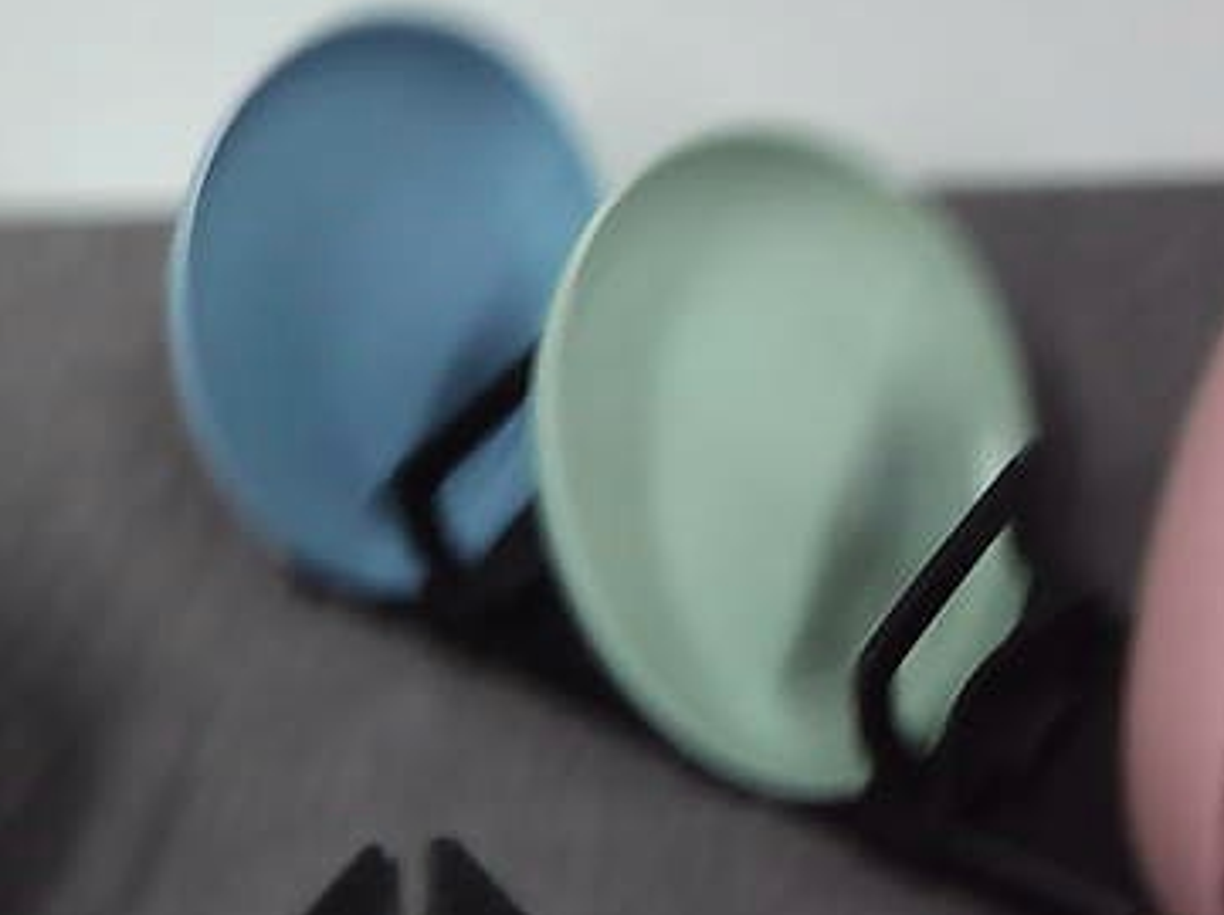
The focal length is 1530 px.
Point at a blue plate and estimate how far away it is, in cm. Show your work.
Pixel: (388, 208)
Opposite edges: (242, 518), (471, 34)
Span in the image = sqrt((471 - 242)^2 + (518 - 34)^2) = 535 px
Real span ≈ 18.5 cm
Depth = focal length * real span / span in the image = 1530 * 18.5 / 535 = 52.9 cm
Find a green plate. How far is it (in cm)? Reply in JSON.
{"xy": [778, 371], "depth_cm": 47.5}
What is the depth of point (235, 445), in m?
0.49
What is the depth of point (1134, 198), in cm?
67.7
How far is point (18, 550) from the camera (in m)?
0.64
